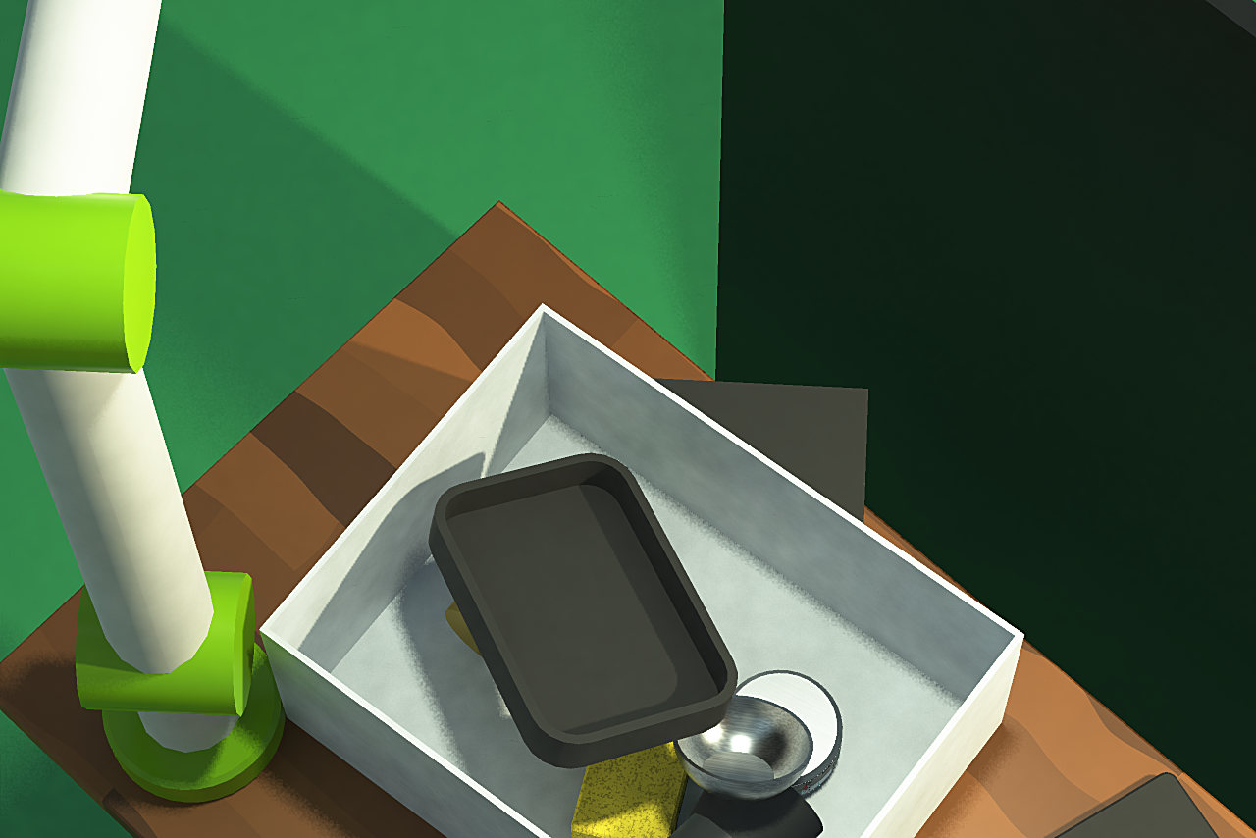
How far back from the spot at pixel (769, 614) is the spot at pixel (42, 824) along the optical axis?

0.88 meters

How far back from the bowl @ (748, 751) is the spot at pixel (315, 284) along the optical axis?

1.25 meters

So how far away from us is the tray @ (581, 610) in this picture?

2.24 meters

